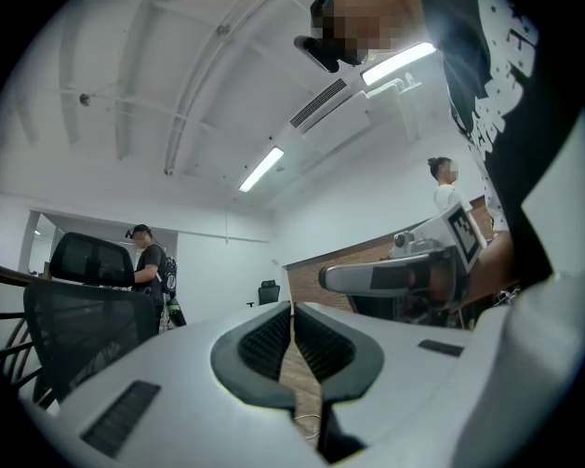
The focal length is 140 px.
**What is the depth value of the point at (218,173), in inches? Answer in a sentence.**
The estimated depth of the point at (218,173) from the camera is 114.4 in.

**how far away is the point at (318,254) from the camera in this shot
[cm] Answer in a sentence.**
The z-distance from the camera to the point at (318,254) is 314.6 cm.

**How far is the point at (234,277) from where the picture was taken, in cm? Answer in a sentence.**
The camera is separated from the point at (234,277) by 295.3 cm.

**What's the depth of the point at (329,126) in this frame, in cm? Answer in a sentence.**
The point at (329,126) sits 162.6 cm from the camera.

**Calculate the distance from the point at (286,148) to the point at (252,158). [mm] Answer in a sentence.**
The distance of the point at (286,148) from the point at (252,158) is about 778 mm.

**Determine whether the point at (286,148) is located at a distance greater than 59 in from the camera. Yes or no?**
yes

